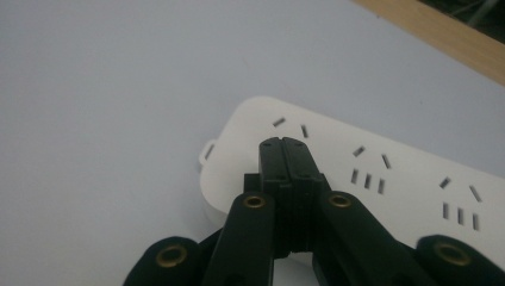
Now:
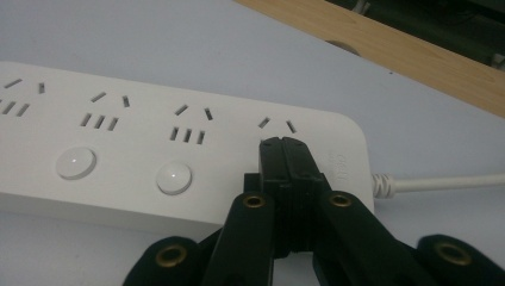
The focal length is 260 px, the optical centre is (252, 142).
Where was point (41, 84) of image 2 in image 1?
[301, 125]
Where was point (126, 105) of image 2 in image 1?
[386, 165]
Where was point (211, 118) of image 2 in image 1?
[479, 199]
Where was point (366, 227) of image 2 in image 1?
on the gripper
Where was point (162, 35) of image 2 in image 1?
[359, 72]
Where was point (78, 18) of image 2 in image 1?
[276, 41]
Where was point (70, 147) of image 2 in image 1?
hidden
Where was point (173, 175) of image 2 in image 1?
hidden
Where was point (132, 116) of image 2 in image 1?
[397, 180]
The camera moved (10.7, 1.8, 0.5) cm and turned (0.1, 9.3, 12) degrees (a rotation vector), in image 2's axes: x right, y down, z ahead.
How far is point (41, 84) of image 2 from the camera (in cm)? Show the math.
Match in image 1: (301, 125)
Lens distortion: small
Corrected for the turn = (301, 125) rotated by (-0.1, -9.3, -12) degrees = (254, 120)
Parallax in x = 254 - 41 = 213 px
Pixels from centre = 254 - 252 = 2 px
Depth = (focal length × move right - pixels from centre × move ahead) / parallax = (260 × 10.7 - 2 × 0.5) / 213 = (2782 - 1) / 213 = 2781 / 213 = 13.1 cm
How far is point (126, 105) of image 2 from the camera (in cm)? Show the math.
Match in image 1: (386, 165)
Lens distortion: small
Corrected for the turn = (386, 165) rotated by (-0.1, -9.3, -12) degrees = (338, 142)
Parallax in x = 338 - 126 = 212 px
Pixels from centre = 338 - 252 = 86 px
Depth = (focal length × move right - pixels from centre × move ahead) / parallax = (260 × 10.7 - 86 × 0.5) / 212 = (2782 - 43) / 212 = 2739 / 212 = 12.9 cm
